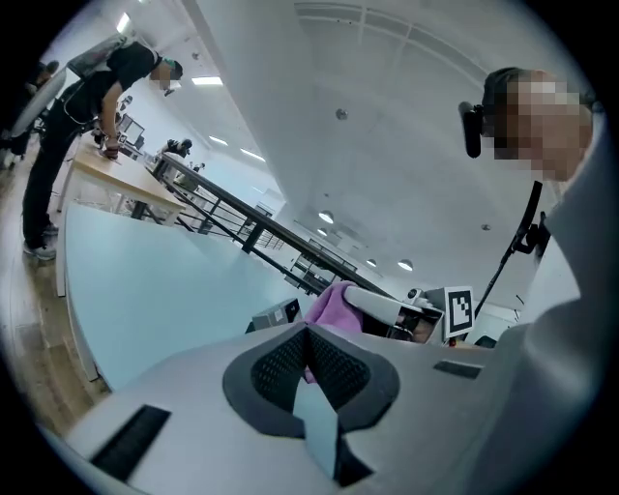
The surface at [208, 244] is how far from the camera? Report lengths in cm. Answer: 57.2 cm
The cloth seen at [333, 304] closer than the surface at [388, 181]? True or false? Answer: true
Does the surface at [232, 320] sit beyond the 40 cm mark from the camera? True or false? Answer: false
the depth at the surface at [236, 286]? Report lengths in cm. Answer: 42.3 cm
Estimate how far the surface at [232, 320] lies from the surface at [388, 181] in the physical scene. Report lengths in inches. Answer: 144.6 in
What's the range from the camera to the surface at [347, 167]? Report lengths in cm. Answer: 320.0 cm
